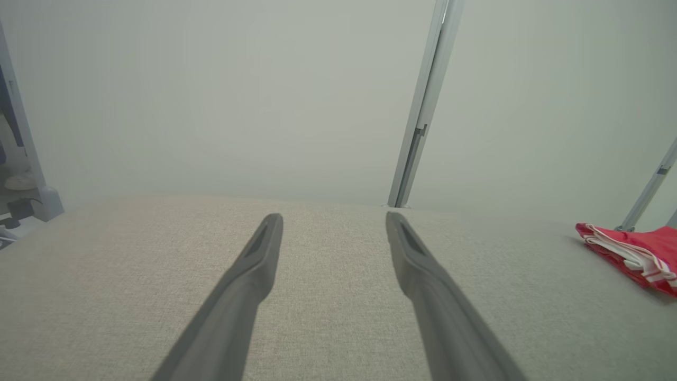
1. What's the camera depth reading for point 585,81? (in cm) Format: JSON
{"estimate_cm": 71.9}
2. What's the camera depth reading for point 61,203? (in cm) Format: JSON
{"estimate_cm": 67.1}
3. What's the camera depth reading for point 206,271? (in cm) Format: JSON
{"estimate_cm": 28.8}
4. What's the camera depth reading for point 625,94? (in cm) Format: JSON
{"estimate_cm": 75.1}
5. What's the camera depth reading for point 614,34? (in cm) Format: JSON
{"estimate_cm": 67.2}
6. What's the camera depth reading for point 345,155? (in cm) Format: JSON
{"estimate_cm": 73.0}
